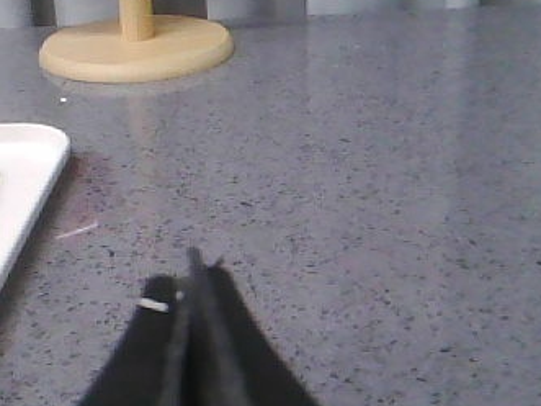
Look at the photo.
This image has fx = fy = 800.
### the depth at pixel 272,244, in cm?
It's about 34.5 centimeters away.

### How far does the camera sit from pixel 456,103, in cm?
49.5 centimeters from the camera.

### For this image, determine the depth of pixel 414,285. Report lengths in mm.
About 318 millimeters from the camera.

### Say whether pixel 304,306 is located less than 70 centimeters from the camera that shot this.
yep

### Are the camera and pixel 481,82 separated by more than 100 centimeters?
nope

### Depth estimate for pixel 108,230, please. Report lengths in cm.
Its depth is about 35.7 centimeters.

